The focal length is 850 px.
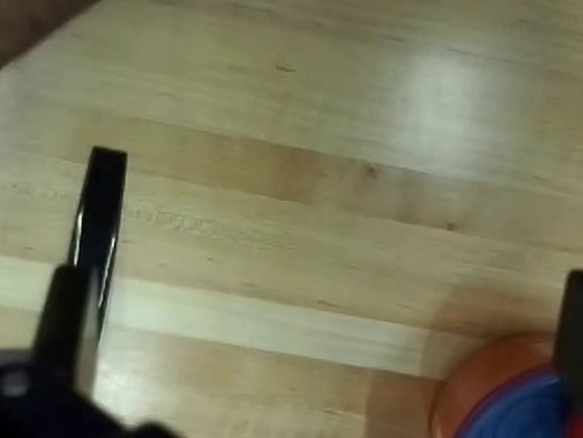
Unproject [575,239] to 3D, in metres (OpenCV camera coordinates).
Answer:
(0.136, 0.010, 0.434)

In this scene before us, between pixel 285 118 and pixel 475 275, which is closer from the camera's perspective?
pixel 285 118

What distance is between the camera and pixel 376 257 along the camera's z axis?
1.381 ft

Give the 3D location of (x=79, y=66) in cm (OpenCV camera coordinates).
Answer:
(-9.5, -6.8, 36.9)

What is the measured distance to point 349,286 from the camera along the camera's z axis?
0.423m

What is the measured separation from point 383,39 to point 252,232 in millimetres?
107

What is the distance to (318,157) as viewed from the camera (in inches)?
15.74

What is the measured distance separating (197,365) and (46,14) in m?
0.212

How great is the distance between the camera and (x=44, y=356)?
11.9cm

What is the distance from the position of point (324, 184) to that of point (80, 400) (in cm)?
30.3

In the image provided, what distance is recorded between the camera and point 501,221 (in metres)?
0.425

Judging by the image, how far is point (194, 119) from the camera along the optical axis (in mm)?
385

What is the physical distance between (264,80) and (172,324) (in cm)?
12.7

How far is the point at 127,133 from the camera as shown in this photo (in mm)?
381

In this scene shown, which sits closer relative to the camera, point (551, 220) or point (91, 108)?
point (91, 108)

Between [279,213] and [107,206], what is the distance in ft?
0.268

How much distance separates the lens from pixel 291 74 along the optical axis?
0.386 meters

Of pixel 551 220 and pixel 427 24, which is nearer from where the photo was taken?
pixel 427 24

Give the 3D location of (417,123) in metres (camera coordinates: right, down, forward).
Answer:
(0.057, -0.044, 0.402)

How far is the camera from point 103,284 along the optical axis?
0.392m

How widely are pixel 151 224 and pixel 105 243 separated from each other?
2.4 cm
